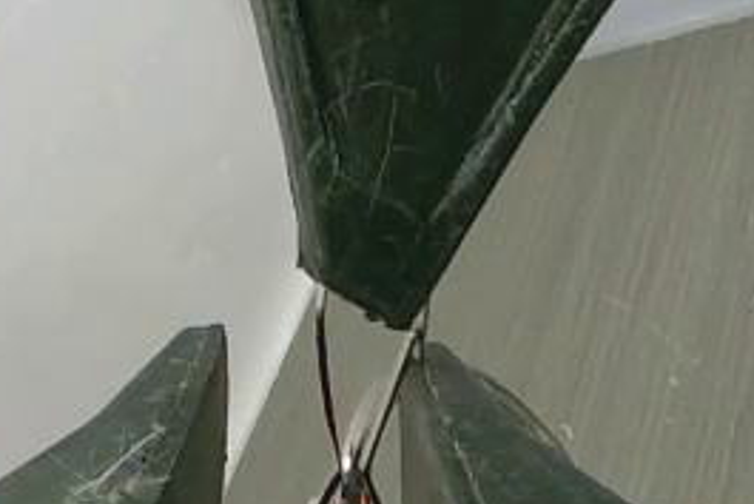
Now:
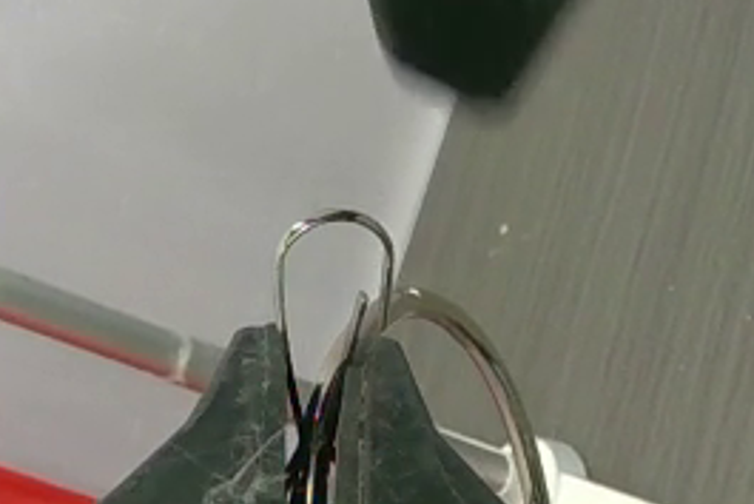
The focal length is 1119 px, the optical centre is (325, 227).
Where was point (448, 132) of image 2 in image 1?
[266, 404]
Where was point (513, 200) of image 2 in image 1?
[324, 475]
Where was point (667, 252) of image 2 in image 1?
out of view
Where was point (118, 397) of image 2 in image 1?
out of view
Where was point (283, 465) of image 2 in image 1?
on the gripper
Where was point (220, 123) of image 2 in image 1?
[47, 370]
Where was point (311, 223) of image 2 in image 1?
hidden
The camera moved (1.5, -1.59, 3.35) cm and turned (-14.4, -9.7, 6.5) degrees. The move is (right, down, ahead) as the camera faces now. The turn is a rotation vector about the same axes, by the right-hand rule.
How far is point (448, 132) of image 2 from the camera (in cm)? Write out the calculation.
Same point in image 1: (266, 404)
Lens distortion: small
With the camera's turn undone = (266, 404) rotated by (14.4, 9.7, -6.5) degrees = (461, 116)
Disparity in y = 116 - 132 = -16 px
Pixels from centre = 116 - 227 = -111 px
Depth = (focal length × move down - pixels from centre × move ahead) / disparity = (1119 × (-1.59) - (-111) × 3.35) / (-16) = (-1779.21 - (-371.85)) / (-16) = -1407.36 / (-16) = 88.0 cm
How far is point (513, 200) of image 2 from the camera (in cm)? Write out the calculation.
Same point in image 1: (324, 475)
Lens distortion: small
With the camera's turn undone = (324, 475) rotated by (14.4, 9.7, -6.5) degrees = (526, 179)
Disparity in y = 179 - 200 = -21 px
Pixels from centre = 179 - 227 = -48 px
Depth = (focal length × move down - pixels from centre × move ahead) / disparity = (1119 × (-1.59) - (-48) × 3.35) / (-21) = (-1779.21 - (-160.8)) / (-21) = -1618.41 / (-21) = 77.1 cm
